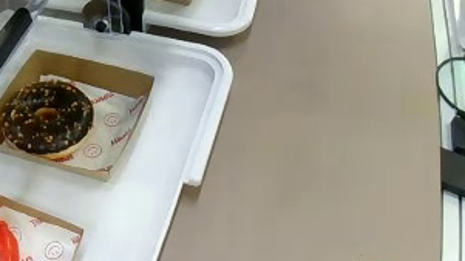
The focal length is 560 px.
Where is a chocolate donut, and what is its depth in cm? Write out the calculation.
Position in the image: (48, 118)
Edge pixels: (2, 118), (93, 118)
Size in the image = 93 - 2 = 91 px
True size ≈ 9.2 cm
Depth = focal length × true size / size in the image = 560 × 9.2 / 91 = 56.6 cm
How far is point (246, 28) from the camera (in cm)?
67.2
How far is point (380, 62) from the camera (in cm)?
64.1
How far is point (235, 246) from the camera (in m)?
0.495
